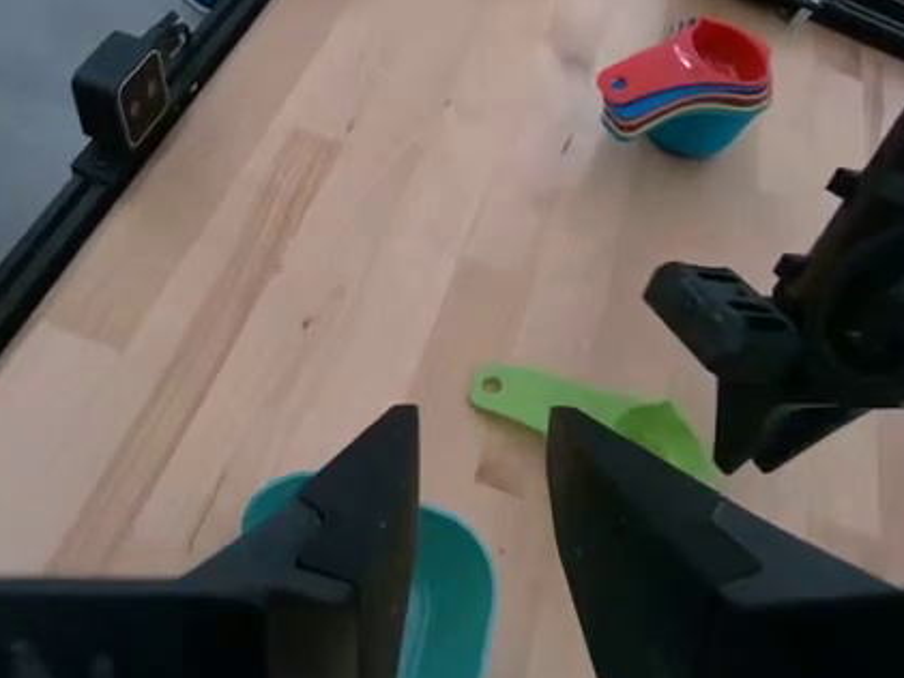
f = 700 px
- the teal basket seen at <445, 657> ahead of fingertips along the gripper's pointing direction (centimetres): 12
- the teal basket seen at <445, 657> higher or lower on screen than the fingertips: lower
